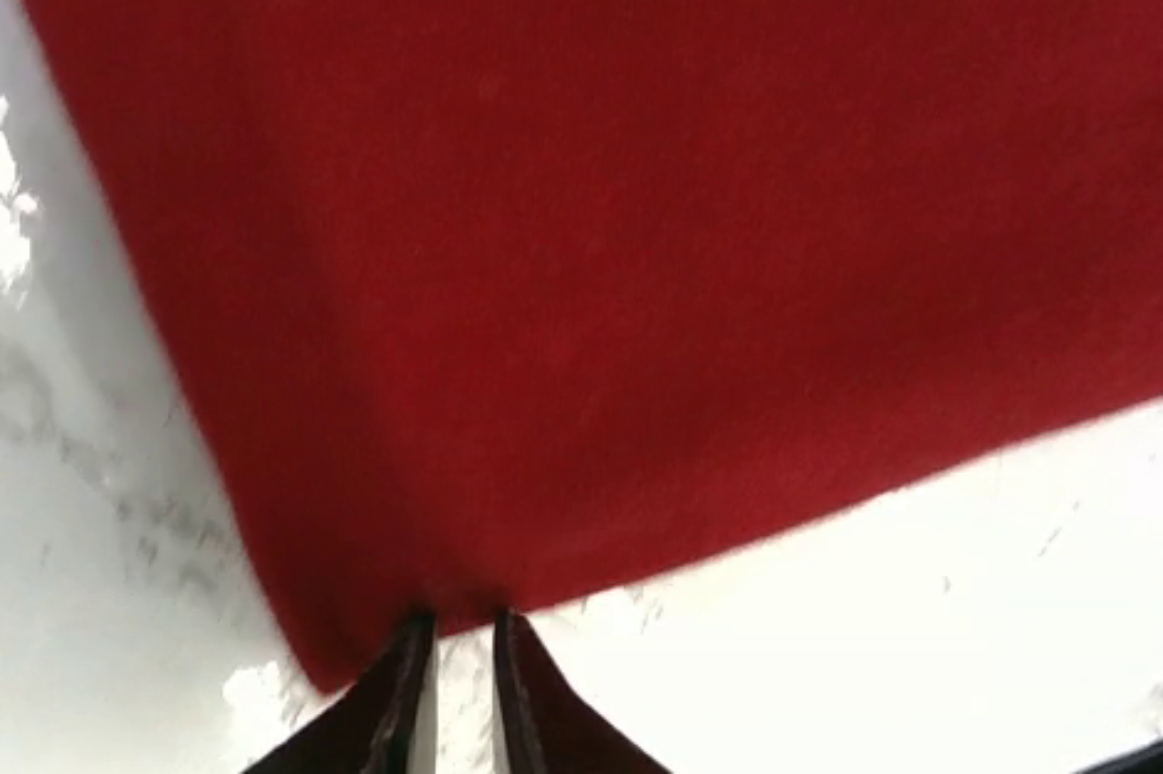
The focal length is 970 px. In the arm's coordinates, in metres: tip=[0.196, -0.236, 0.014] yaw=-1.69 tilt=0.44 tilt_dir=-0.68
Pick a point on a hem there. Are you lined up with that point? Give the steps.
Hem there: pixel (461, 621)
Going straight down, the gripper lands at: (453, 630)
Gap right in the image ≈ 0.001 m
Gap up in the image ≈ 0.001 m
Image right, in the arm's axes = (cos(yaw), sin(yaw)) = (cos(-1.69), sin(-1.69)) = (-0.119, -0.993)
Image up, in the arm's axes = (-sin(yaw), cos(yaw)) = (0.993, -0.119)
Move = gap right · image right + gap up · image up = 0.001 · (-0.119, -0.993) + 0.001 · (0.993, -0.119) = (0.001, -0.001) m
New position = tip + move = (0.196, -0.236) + (0.001, -0.001) = (0.197, -0.237) m
Length of the move = √(0.001² + (-0.001)²) = 0.001 m
Lined up (within 0.02 m)? 0.001 < 0.02, so yes
